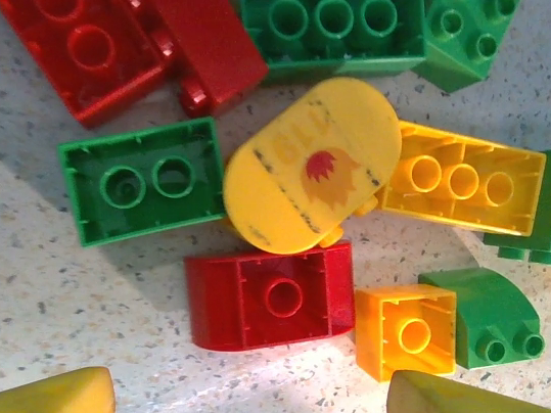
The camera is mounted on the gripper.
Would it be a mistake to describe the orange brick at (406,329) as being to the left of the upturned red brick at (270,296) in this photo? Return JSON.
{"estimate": "yes"}
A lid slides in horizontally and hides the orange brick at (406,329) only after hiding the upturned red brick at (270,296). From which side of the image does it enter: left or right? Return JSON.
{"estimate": "left"}
